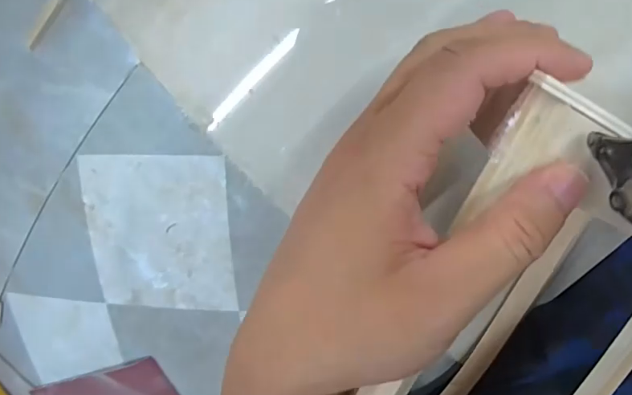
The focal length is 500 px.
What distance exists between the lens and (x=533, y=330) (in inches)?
11.84

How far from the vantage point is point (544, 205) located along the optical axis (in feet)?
0.463

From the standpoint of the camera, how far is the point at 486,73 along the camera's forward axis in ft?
0.477

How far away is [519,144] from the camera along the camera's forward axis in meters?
0.153

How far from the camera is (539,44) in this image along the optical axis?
0.483ft
